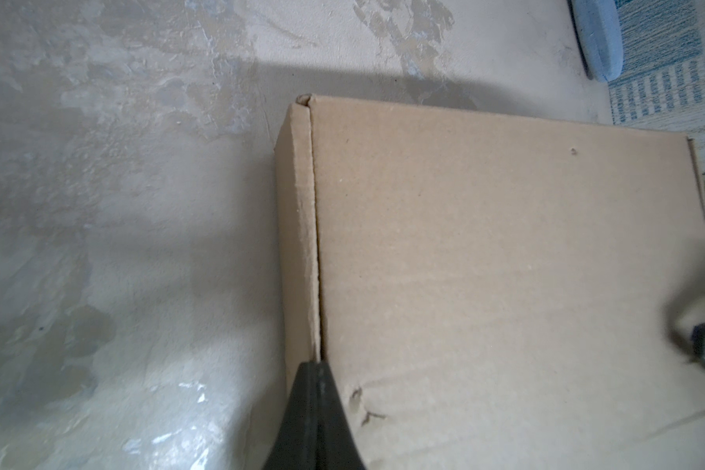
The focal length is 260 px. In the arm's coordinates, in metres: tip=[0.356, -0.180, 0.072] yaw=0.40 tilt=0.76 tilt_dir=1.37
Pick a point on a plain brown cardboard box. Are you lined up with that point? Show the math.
Plain brown cardboard box: at (491, 248)
Going straight down, the gripper lands at: (261, 340)
Offset right in the picture ≈ 0.099 m
Offset up in the picture ≈ 0.045 m
Picture right, in the arm's axes = (cos(yaw), sin(yaw)) = (cos(0.40), sin(0.40)) = (0.921, 0.389)
Picture up, in the arm's axes = (-sin(yaw), cos(yaw)) = (-0.389, 0.921)
Move = offset right * picture right + offset up * picture up = 0.099 * (0.921, 0.389) + 0.045 * (-0.389, 0.921) = (0.074, 0.080) m
New position = tip + move = (0.356, -0.180) + (0.074, 0.080) = (0.430, -0.100) m
Length of the move = sqrt(0.074^2 + 0.080^2) = 0.109 m
Lined up (within 0.02 m)? 0.109 >= 0.02, so no
